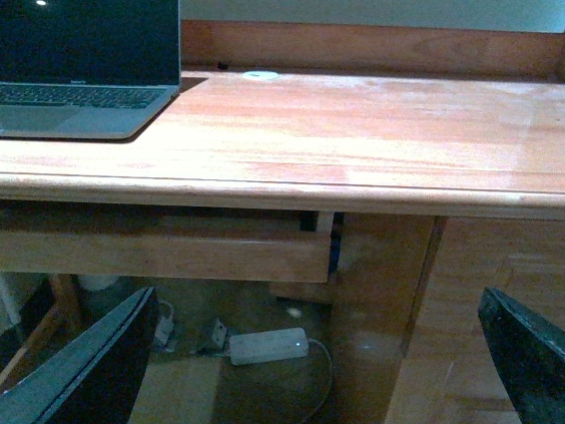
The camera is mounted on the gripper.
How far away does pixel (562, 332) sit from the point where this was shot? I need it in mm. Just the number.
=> 80
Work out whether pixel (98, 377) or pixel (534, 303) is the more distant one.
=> pixel (534, 303)
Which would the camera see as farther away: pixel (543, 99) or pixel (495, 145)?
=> pixel (543, 99)
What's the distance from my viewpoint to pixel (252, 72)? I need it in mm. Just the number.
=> 668
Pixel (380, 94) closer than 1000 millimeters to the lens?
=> yes
